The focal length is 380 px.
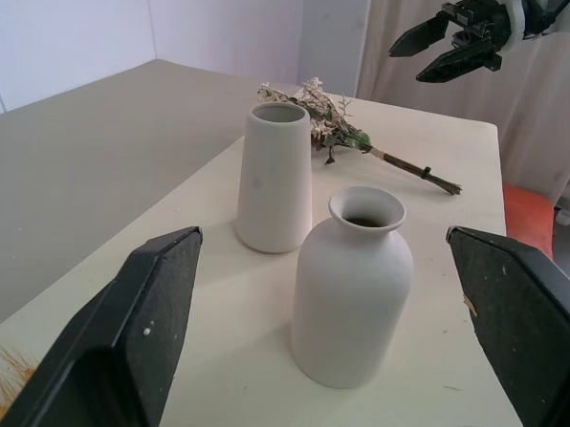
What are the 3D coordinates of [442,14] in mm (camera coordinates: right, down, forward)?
(179, -227, 422)

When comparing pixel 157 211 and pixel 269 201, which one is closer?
pixel 269 201

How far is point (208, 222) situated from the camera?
42.3cm

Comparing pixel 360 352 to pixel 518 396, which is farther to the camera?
pixel 360 352

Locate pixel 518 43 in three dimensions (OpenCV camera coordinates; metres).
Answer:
(0.248, -0.181, 0.392)

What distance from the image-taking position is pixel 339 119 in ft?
1.811

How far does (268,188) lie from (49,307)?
0.214m

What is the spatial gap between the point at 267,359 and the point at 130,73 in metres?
0.808

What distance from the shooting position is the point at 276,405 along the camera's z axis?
25.9cm

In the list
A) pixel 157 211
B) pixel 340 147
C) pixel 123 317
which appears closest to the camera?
pixel 123 317

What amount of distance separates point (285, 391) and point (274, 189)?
16.7 centimetres

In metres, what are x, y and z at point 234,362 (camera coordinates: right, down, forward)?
(-0.038, 0.113, 0.284)

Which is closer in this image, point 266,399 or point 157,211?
point 266,399

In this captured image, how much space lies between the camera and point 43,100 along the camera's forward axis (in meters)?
0.713

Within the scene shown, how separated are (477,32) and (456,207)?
0.200m

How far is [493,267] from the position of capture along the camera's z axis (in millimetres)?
82

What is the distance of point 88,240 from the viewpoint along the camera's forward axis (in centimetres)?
39.4

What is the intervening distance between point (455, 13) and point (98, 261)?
456 mm

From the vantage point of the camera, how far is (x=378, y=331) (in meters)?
0.243

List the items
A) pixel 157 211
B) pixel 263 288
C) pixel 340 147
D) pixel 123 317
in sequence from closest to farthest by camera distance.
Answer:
pixel 123 317 → pixel 263 288 → pixel 157 211 → pixel 340 147

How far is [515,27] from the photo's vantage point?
1.258 ft

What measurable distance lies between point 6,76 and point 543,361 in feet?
2.687

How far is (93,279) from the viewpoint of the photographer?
34.8 cm
